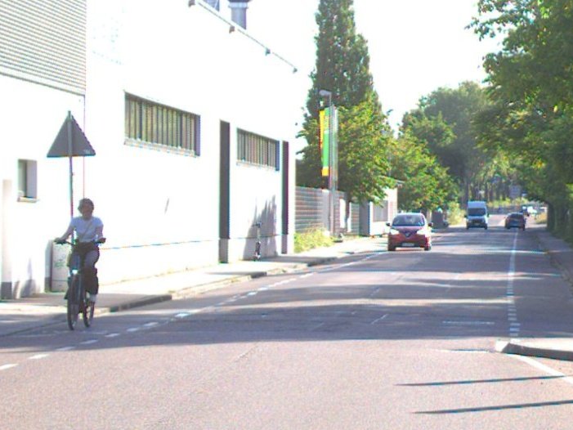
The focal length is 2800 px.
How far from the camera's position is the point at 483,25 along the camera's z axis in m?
49.8

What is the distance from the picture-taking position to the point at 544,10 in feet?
164

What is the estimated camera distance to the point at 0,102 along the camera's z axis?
47.0 metres

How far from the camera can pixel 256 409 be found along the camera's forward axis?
21792 mm

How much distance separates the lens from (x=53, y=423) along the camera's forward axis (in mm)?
20566

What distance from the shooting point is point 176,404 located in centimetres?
2229

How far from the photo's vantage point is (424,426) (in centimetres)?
2046

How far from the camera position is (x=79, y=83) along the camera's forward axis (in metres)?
53.5

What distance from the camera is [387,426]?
66.9 feet
